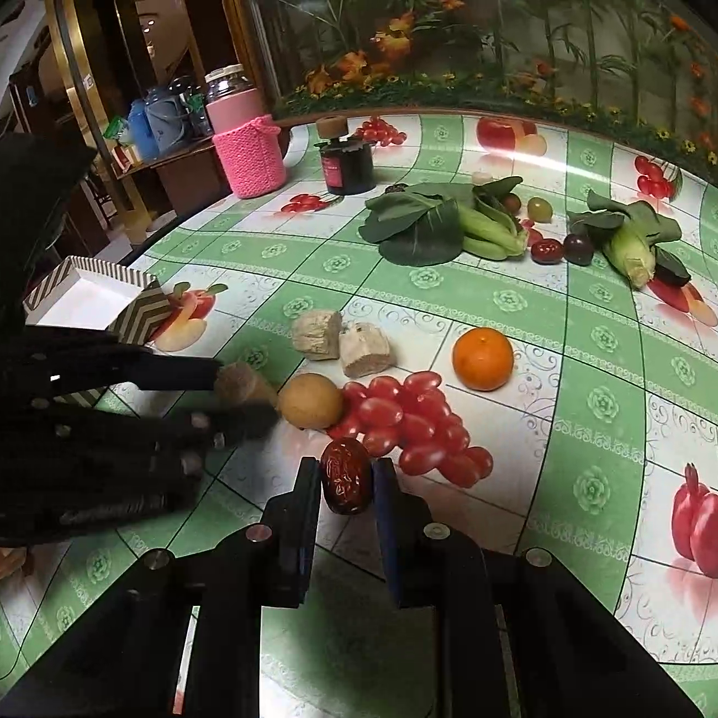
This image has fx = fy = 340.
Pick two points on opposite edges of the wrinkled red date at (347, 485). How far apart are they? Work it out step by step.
Actual size: about 2.9 cm
Endpoints: (343, 437), (350, 515)
Apparent size = sqrt((350 - 343)^2 + (515 - 437)^2) = 78 px
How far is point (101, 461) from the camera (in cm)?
7.7
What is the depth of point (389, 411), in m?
0.162
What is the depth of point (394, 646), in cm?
9.7
